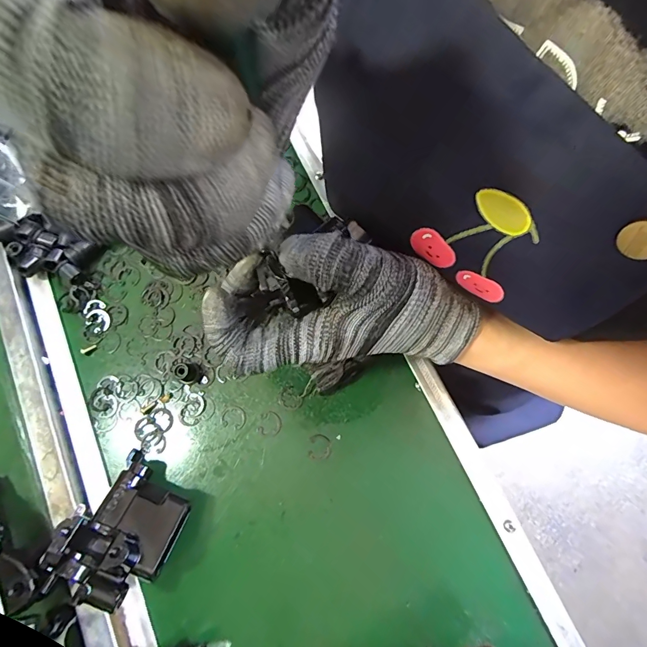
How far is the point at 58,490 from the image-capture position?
0.278 meters

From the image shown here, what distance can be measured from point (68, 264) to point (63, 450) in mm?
146

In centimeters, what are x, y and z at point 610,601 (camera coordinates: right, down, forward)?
(62.0, 60.0, 84.6)

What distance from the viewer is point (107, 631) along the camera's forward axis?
9.93 inches

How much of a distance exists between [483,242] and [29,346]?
1.092 feet

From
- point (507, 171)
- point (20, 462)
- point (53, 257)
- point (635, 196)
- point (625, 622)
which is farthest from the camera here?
point (625, 622)

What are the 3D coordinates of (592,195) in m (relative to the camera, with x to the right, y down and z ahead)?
(0.100, -0.048, 0.146)

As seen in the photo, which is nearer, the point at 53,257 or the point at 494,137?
the point at 494,137

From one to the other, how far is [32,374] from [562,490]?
3.630 feet

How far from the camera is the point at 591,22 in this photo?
0.431ft

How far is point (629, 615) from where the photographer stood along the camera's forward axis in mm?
840

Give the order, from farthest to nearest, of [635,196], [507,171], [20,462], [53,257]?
1. [53,257]
2. [20,462]
3. [507,171]
4. [635,196]

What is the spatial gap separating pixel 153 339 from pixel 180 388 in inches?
1.90

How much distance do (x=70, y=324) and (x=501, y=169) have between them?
0.330 meters

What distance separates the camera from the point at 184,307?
0.329 metres

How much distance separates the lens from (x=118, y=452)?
29.3 cm

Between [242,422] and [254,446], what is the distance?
2.0 cm

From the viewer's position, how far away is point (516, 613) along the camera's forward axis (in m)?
0.261

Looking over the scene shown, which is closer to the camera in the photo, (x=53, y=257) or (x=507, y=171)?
(x=507, y=171)

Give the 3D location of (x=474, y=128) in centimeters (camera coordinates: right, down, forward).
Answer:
(6.1, -7.9, 15.7)

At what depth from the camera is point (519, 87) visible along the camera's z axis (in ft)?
0.469

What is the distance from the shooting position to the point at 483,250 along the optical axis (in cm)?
18.2
